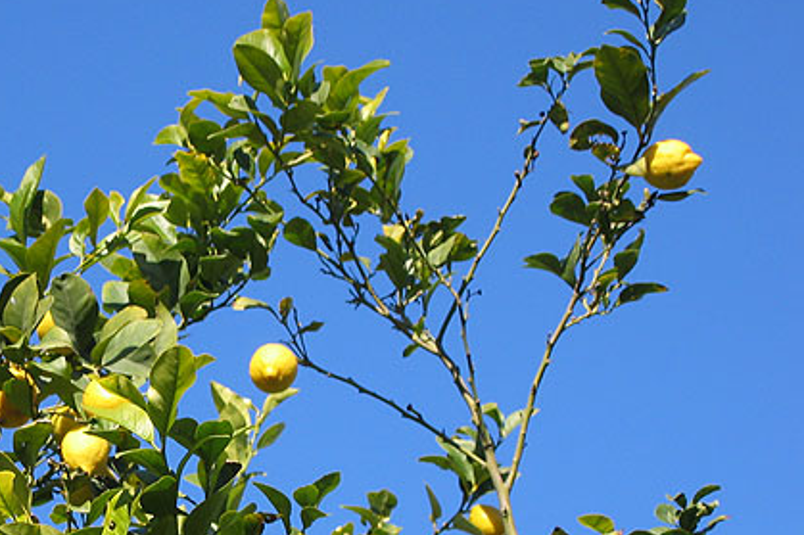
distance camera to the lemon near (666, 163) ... 7 feet.
